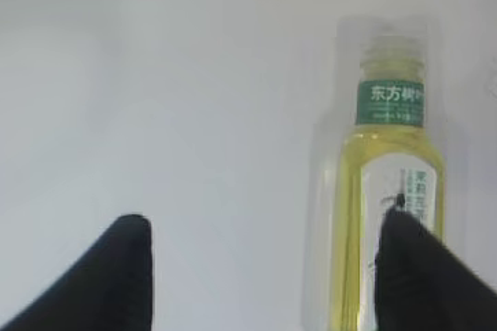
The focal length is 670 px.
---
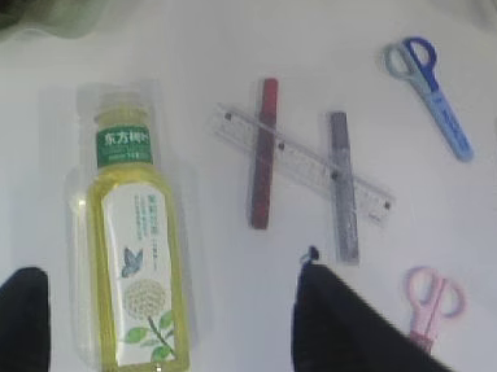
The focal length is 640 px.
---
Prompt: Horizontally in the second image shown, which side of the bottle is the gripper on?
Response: right

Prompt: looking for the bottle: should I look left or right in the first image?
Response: right

